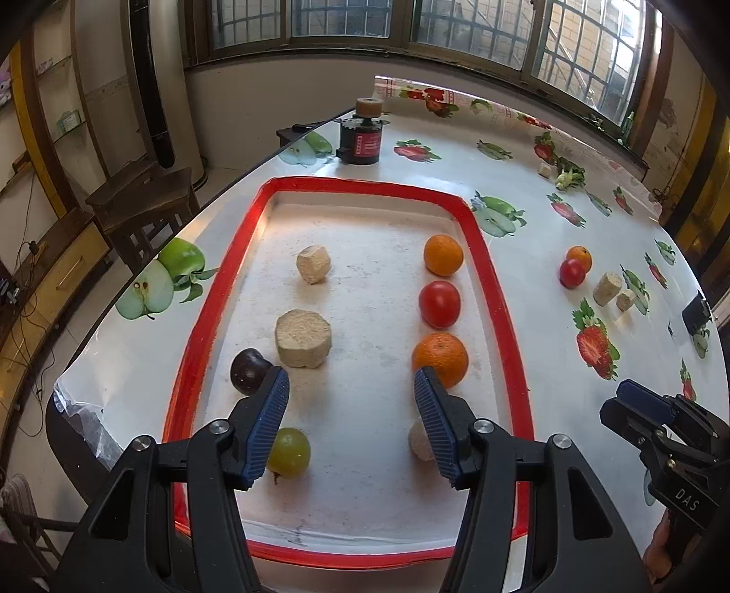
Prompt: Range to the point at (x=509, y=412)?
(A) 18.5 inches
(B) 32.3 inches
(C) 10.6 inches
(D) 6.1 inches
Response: (D) 6.1 inches

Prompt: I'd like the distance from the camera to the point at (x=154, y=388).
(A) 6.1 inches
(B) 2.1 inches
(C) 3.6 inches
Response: (A) 6.1 inches

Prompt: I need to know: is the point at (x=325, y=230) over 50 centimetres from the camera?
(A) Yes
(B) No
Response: (B) No

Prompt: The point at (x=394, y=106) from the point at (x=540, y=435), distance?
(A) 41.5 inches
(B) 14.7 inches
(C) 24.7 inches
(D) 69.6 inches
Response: (C) 24.7 inches

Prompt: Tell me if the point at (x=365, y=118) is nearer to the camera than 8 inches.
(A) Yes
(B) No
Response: (B) No

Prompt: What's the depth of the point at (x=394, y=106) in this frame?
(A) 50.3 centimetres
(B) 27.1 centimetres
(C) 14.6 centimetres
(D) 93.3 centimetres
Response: (A) 50.3 centimetres

